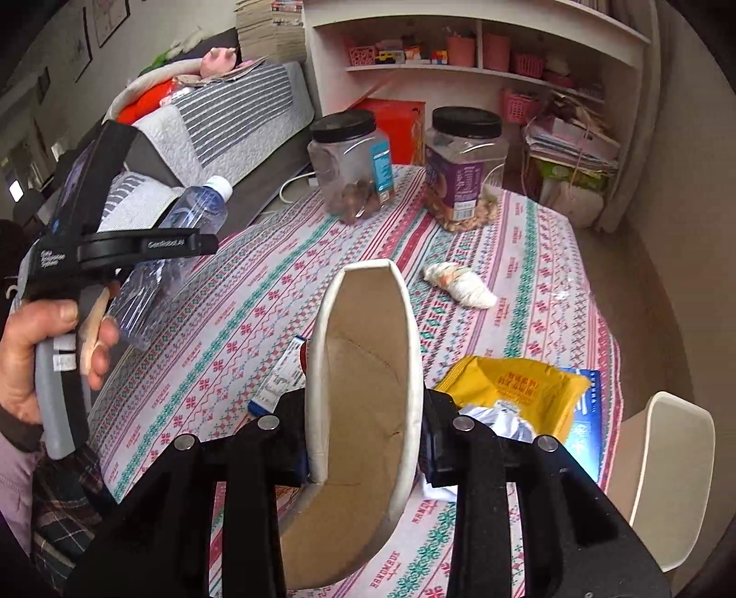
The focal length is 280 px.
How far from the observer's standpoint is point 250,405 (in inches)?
9.66

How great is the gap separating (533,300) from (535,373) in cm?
12.2

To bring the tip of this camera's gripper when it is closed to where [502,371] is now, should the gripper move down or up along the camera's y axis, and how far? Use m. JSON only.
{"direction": "down", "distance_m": 0.029}

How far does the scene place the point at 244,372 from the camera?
0.287 metres

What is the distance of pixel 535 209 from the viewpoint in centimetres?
41.6

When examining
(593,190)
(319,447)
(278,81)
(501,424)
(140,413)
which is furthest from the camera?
(278,81)

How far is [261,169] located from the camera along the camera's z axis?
85.1 cm

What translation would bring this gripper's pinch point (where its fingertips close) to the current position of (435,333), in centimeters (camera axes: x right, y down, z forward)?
(7.1, -0.1, 16.7)

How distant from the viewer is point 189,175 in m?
0.577

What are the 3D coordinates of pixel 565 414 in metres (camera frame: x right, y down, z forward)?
(0.155, 0.090, 0.170)

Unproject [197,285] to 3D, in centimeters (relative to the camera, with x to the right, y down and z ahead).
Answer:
(-26.9, -2.3, 38.8)

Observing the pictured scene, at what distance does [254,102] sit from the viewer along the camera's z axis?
2.278 feet

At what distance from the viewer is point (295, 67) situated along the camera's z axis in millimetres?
796

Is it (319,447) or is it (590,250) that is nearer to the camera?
(319,447)

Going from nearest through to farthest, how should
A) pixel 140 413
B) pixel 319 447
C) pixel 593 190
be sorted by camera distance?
1. pixel 319 447
2. pixel 140 413
3. pixel 593 190

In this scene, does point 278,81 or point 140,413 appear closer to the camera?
point 140,413

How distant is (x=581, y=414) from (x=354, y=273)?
229 mm

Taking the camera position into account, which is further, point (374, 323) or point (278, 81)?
point (278, 81)

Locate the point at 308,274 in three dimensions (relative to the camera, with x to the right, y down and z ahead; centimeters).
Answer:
(-8.0, -3.4, 37.2)

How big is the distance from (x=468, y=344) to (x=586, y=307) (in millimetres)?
177

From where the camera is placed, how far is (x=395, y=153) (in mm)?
858

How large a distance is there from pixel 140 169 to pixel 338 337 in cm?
78.5

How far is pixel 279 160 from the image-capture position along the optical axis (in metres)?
0.931

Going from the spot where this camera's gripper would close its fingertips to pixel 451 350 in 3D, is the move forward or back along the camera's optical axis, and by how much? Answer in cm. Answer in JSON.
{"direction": "forward", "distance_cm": 15.2}

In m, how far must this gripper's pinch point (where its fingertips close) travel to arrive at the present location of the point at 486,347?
0.193

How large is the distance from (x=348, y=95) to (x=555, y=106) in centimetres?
73.3

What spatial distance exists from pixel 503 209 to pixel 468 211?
0.099 m
